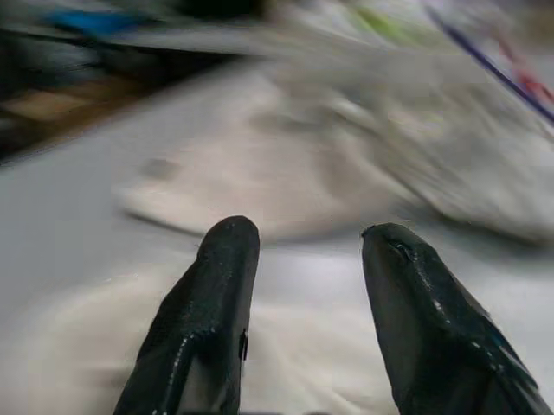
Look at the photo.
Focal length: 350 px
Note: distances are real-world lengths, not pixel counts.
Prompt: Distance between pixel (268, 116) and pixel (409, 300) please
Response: 38.2 centimeters.

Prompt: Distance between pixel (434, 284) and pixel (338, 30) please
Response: 34.5 centimeters.

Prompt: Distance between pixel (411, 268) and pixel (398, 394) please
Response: 2.8 centimeters.

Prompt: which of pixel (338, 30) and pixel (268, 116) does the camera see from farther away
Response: Pixel (268, 116).

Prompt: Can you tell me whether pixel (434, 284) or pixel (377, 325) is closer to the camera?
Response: Pixel (434, 284).

